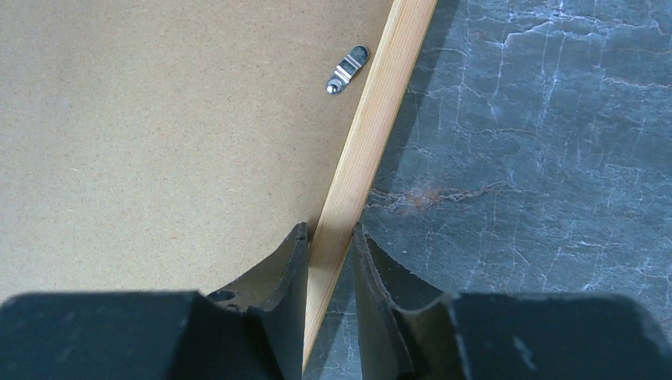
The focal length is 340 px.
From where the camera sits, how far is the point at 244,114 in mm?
161

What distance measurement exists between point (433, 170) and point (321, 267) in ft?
0.215

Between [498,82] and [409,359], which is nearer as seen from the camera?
[409,359]

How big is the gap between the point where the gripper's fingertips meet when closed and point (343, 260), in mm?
15

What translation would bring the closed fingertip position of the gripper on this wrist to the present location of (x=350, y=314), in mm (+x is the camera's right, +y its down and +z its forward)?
(9, 43, 18)

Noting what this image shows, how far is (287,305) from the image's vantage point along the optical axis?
72 mm

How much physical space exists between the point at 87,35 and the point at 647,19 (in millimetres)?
245

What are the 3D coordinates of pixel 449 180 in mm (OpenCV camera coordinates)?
(51, -5, 151)

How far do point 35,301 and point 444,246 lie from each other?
0.480 feet

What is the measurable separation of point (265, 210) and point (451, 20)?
0.118m

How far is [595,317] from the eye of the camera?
0.032 m

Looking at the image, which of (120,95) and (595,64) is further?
(120,95)

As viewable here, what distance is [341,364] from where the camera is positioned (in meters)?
0.172

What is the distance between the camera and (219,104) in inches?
6.40

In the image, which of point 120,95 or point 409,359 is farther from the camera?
point 120,95

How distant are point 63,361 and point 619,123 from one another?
0.593 ft

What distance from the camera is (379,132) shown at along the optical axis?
14.2cm

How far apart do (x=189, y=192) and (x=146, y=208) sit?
2.6cm

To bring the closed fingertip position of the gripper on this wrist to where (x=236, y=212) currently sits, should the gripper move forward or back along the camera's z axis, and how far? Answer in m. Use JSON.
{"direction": "forward", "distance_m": 0.019}

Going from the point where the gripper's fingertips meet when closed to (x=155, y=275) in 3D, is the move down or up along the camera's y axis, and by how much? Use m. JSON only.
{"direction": "down", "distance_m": 0.028}

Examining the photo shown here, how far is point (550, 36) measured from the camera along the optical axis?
0.451 ft

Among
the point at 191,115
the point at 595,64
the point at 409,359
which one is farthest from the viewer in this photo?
the point at 191,115

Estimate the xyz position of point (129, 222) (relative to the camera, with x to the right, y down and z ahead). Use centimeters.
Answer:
(-10.7, 1.6, 17.8)

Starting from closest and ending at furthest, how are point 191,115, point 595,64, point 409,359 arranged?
point 409,359
point 595,64
point 191,115

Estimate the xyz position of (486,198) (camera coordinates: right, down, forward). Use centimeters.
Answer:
(6.7, 0.3, 15.0)

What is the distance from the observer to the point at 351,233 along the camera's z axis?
0.150 m

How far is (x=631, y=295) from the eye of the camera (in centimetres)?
14.5
